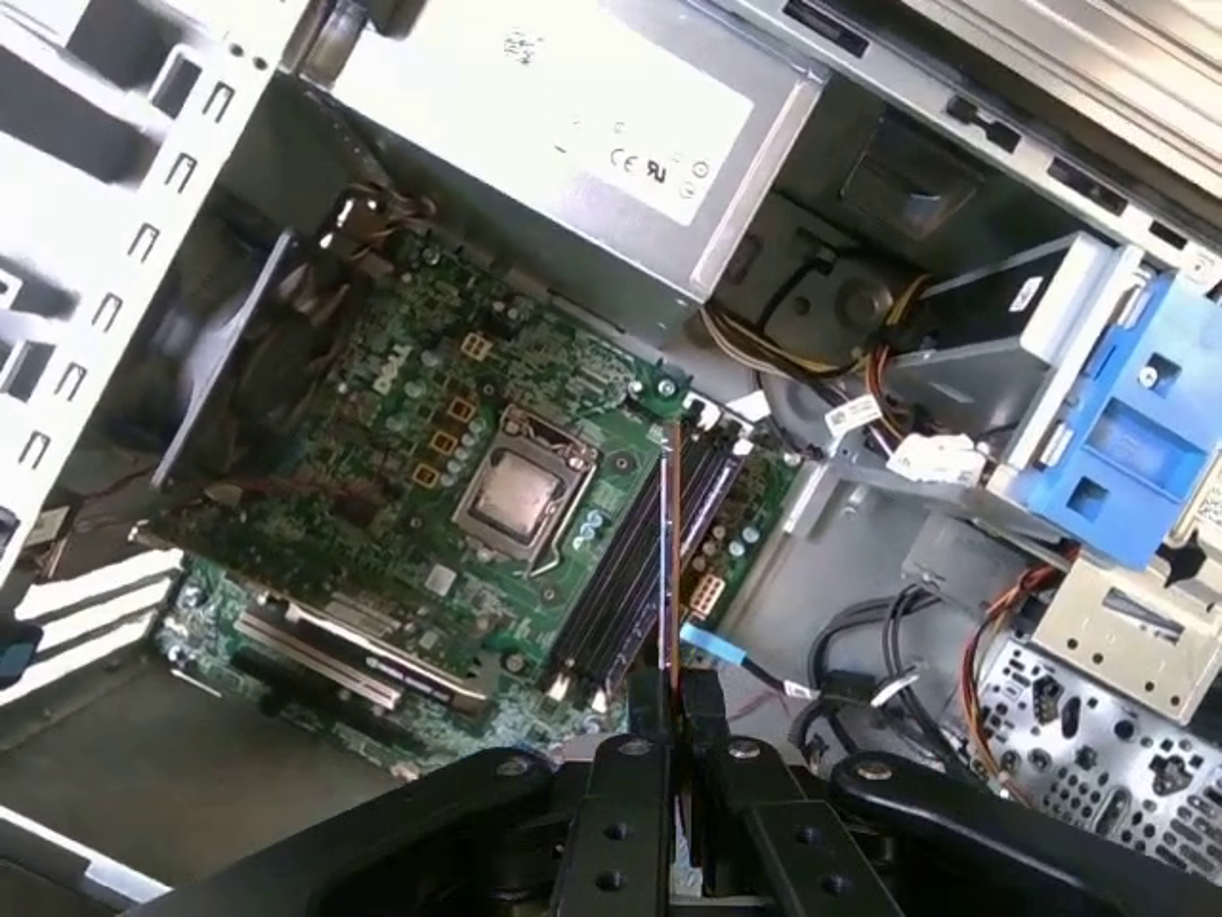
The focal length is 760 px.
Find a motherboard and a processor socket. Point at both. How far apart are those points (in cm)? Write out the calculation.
Motherboard: pixel (443, 554), depth ≈ 37.7 cm
Processor socket: pixel (531, 476), depth ≈ 37.1 cm
Offset across the image ≈ 5.9 cm
Depth offset = 37.7 - 37.1 = 0.6 cm
Total distance = √(offset across the image² + depth offset²) = √(5.9² + 0.6²) = 5.9 cm
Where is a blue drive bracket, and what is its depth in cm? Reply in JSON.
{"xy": [1142, 409], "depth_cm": 22.6}
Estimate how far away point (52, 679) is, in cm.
30.8
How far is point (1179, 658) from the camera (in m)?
0.241
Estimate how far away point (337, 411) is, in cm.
37.0
